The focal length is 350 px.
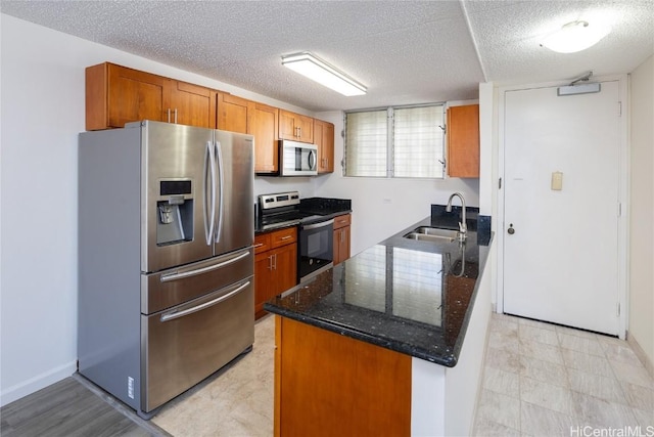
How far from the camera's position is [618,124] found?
2953mm

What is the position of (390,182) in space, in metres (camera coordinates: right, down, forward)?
(0.83, -0.47, 4.55)

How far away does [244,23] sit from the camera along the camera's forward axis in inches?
81.0

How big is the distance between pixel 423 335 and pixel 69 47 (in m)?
2.77

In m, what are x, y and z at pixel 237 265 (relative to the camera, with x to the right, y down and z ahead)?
(-0.65, 0.34, 2.55)

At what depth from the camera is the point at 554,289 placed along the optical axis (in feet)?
10.8

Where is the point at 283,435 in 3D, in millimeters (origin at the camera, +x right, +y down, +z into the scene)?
(-177, 884, 1423)

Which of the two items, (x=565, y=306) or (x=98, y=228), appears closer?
(x=98, y=228)

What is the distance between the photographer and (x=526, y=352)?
280cm

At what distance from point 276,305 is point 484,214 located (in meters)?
2.57

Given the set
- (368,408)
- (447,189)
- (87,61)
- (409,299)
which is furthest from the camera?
(447,189)

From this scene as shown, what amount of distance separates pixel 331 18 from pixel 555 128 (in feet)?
7.87

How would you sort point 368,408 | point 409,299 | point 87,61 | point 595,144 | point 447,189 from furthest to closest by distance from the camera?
1. point 447,189
2. point 595,144
3. point 87,61
4. point 409,299
5. point 368,408

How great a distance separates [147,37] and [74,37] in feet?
1.62

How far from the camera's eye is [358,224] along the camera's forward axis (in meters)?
4.81

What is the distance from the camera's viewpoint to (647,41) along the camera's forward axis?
7.32 feet

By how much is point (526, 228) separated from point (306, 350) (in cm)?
289

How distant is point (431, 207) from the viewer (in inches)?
169

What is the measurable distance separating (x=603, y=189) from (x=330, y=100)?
287 cm

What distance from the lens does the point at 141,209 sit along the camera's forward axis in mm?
1962

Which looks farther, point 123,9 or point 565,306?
point 565,306

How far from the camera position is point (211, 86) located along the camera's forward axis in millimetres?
3305

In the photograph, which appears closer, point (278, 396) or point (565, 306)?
point (278, 396)
